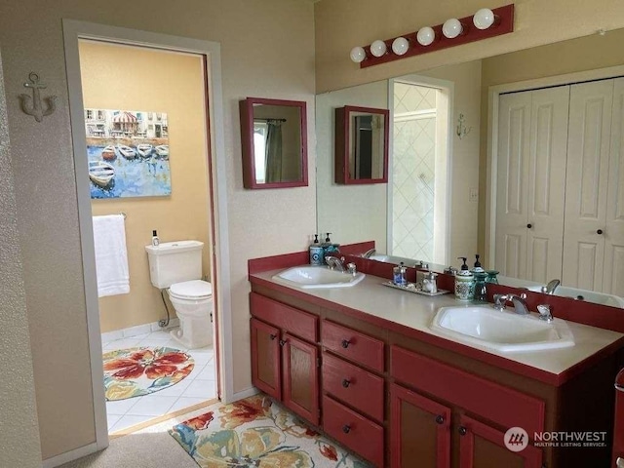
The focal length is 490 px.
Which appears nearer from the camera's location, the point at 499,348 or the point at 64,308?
the point at 499,348

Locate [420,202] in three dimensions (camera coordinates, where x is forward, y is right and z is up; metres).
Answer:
(2.71, 0.60, 0.18)

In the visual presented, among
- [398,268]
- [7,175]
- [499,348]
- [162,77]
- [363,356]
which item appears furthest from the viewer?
[162,77]

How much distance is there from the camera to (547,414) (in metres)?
1.52

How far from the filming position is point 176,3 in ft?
8.36

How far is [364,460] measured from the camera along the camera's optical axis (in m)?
2.37

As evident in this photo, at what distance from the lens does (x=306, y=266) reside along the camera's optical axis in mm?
3076

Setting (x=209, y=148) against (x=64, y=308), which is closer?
(x=64, y=308)

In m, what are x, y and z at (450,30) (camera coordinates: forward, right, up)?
(2.14, 0.61, 0.89)

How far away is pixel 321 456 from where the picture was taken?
7.92 ft

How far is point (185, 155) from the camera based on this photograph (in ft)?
13.7

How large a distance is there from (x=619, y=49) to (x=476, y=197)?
2.70 ft

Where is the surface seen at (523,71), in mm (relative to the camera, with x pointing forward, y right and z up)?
(2080, 897, 690)

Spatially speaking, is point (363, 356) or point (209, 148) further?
point (209, 148)

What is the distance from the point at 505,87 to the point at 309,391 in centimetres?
175

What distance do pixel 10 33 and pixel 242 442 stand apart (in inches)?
86.9

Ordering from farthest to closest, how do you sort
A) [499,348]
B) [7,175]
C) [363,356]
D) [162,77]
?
1. [162,77]
2. [363,356]
3. [499,348]
4. [7,175]

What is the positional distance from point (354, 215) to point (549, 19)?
153cm

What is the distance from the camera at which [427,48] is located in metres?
2.34

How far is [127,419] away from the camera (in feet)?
9.24

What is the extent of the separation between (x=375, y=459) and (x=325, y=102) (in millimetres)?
2052

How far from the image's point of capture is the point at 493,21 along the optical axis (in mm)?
2033

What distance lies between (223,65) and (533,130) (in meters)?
1.65
